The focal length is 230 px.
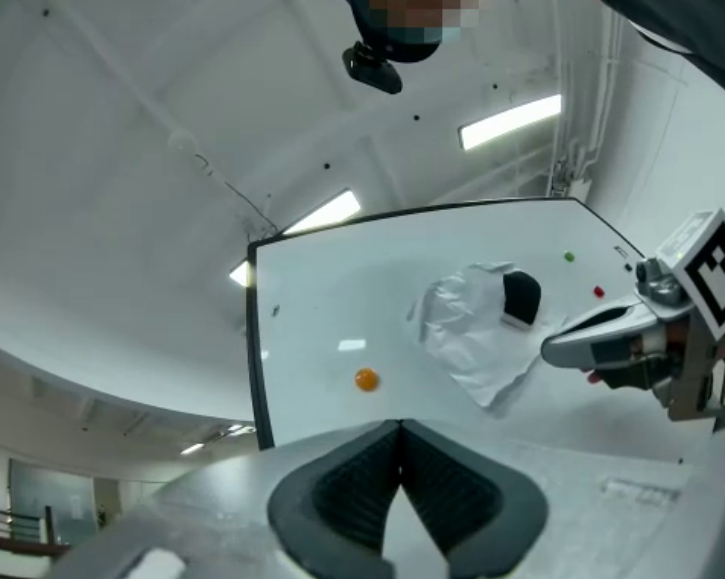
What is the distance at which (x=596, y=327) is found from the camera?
135mm

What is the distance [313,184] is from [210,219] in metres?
1.17

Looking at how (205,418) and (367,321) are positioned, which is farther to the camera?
(205,418)

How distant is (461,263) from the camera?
0.44 metres

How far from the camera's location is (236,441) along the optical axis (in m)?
3.33

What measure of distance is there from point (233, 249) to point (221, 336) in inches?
62.79

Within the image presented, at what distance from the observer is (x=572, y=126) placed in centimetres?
193.0

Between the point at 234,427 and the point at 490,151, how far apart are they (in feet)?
17.98

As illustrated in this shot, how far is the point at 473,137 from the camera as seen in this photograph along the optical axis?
1.56 m

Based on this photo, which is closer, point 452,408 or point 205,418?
point 452,408

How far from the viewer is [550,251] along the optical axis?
472 mm

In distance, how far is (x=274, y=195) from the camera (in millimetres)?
2334

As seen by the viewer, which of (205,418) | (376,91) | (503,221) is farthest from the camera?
(205,418)

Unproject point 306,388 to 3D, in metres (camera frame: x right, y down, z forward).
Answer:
(-0.079, 0.135, 0.298)

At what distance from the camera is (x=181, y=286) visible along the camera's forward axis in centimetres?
259.6

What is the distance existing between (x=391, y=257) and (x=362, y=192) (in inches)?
94.65

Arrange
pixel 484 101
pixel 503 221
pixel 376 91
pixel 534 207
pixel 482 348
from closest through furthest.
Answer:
1. pixel 482 348
2. pixel 503 221
3. pixel 534 207
4. pixel 376 91
5. pixel 484 101

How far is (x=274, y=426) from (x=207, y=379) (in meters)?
3.61

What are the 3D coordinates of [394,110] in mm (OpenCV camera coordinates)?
(282, -1850, 2014)

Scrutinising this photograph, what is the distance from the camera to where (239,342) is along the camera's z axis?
3564mm

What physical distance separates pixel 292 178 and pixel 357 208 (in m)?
0.98

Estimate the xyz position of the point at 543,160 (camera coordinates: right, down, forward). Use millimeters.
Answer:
(2597, -1965, 2530)

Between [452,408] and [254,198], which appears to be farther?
[254,198]
